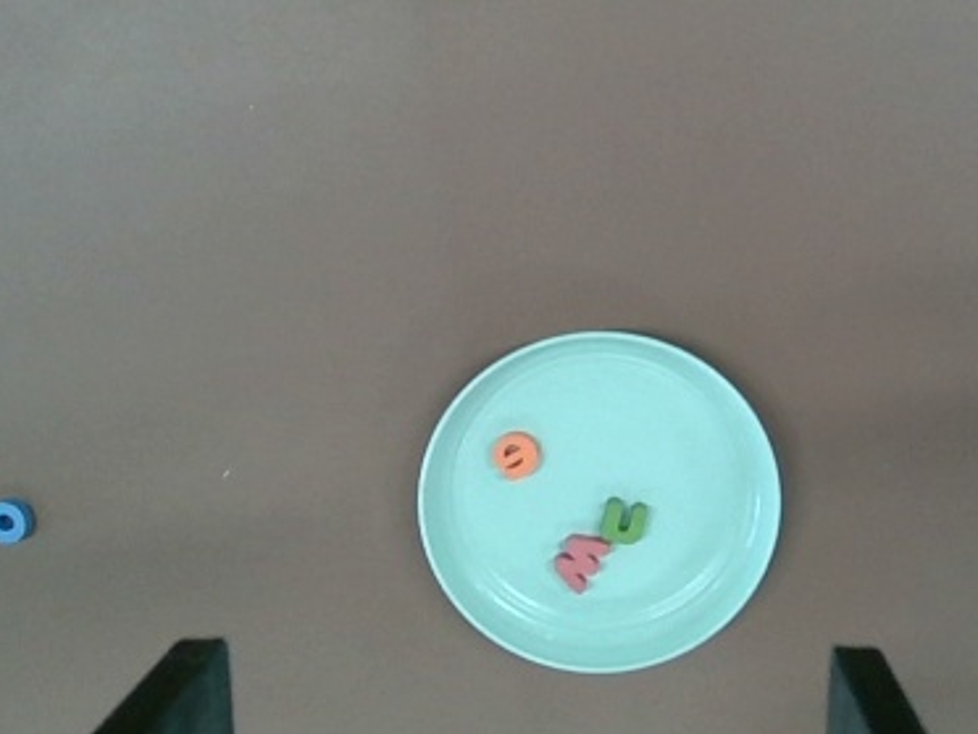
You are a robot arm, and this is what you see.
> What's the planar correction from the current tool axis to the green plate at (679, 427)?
Shift 2.2in right and 2.3in down.
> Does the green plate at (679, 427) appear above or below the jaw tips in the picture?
In the picture, the green plate at (679, 427) is above the jaw tips.
